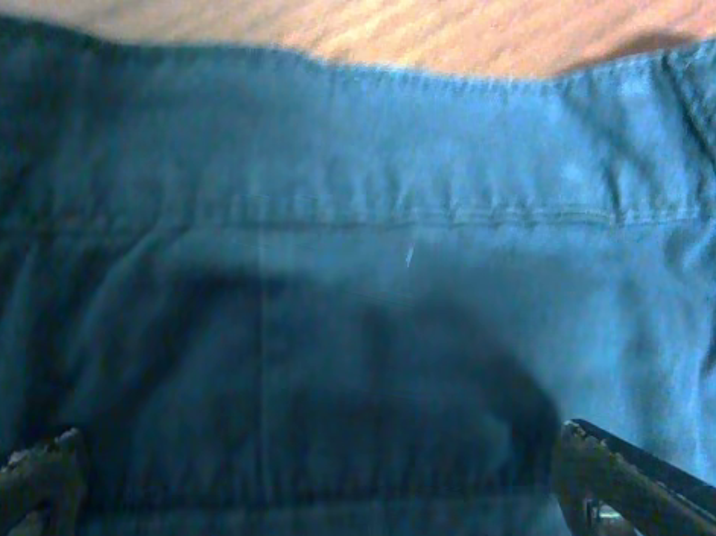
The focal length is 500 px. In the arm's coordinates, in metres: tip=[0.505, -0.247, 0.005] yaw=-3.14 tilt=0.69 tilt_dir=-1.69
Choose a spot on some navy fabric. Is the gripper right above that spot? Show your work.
Navy fabric: at (275, 263)
Spot straight below the gripper: (315, 446)
Offset right in the image ~ -0.009 m
Offset up in the image ~ 0.038 m
Image right, in the arm's axes = (cos(yaw), sin(yaw)) = (cos(-3.14), sin(-3.14)) = (-1.000, -0.002)
Image up, in the arm's axes = (-sin(yaw), cos(yaw)) = (0.002, -1.000)
Move = offset right * image right + offset up * image up = -0.009 * (-1.000, -0.002) + 0.038 * (0.002, -1.000) = (0.009, -0.038) m
Goal = tip + move = (0.505, -0.247) + (0.009, -0.038) = (0.514, -0.285) m
Length of the move = sqrt(0.009**2 + (-0.038)**2) = 0.039 m
Lined up (within 0.02 m)? 0.039 >= 0.02, so no
